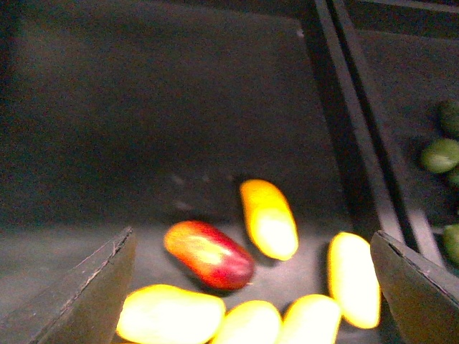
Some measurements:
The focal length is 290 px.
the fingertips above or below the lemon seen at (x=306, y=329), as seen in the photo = above
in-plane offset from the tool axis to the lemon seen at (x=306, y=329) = right 3.1 inches / down 9.4 inches
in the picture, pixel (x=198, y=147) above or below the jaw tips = above
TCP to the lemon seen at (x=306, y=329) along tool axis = 4.4 inches
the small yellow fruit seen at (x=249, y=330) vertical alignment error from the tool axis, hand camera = down 8.8 inches
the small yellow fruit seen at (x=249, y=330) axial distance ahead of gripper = 4.1 inches
